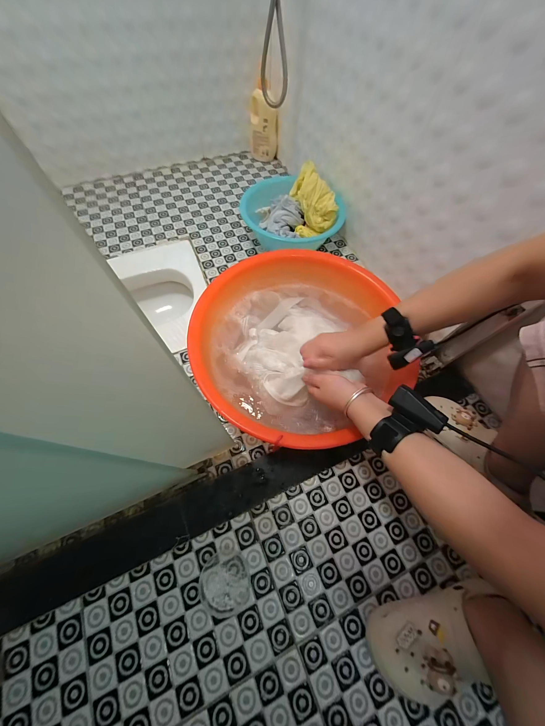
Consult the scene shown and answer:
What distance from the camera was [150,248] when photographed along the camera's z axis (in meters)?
0.799

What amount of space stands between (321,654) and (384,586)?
14.9 centimetres

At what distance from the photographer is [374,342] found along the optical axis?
1.351ft

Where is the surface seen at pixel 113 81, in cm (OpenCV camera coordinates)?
(-45.4, -80.5, 69.6)

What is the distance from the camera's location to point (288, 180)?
804 mm

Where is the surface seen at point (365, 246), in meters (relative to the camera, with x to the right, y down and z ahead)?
(0.288, -0.365, 0.760)

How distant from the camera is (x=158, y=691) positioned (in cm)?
37.7

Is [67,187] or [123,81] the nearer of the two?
[123,81]

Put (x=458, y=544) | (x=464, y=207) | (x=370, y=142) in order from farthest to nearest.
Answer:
(x=370, y=142), (x=464, y=207), (x=458, y=544)

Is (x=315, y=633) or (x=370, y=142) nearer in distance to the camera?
(x=315, y=633)

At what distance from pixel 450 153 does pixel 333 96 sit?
1.280 ft

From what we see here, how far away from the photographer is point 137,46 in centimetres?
66.5

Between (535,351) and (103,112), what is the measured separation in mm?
1215

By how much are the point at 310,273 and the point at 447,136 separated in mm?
346

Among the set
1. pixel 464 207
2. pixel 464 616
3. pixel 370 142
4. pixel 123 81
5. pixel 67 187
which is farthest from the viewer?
pixel 67 187

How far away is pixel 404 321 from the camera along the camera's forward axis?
1.242 feet

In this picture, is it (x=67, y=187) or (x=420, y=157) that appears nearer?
(x=420, y=157)

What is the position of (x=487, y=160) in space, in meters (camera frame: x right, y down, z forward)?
(0.365, -0.344, 0.415)

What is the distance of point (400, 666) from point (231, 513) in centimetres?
32.7

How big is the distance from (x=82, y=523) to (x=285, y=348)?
522 mm

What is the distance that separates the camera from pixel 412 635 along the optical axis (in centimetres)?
36.9

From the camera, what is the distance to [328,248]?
0.824 meters

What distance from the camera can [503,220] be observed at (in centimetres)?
42.8
